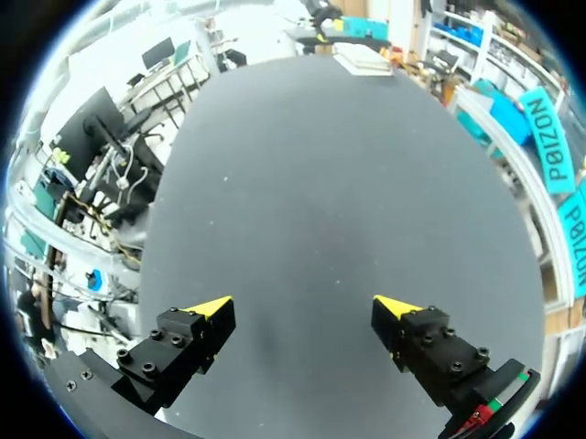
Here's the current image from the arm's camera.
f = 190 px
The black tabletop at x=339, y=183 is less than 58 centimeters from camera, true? Yes.
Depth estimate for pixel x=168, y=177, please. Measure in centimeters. 28.7 centimeters.
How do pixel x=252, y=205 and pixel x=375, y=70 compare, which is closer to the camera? Pixel x=252, y=205.
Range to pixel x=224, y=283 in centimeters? 20.2 centimeters.
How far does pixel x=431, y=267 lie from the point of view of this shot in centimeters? 19.0 centimeters.
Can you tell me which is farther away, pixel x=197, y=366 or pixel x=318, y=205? Pixel x=318, y=205.
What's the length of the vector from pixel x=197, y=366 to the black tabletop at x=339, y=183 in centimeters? 24.1 centimeters.
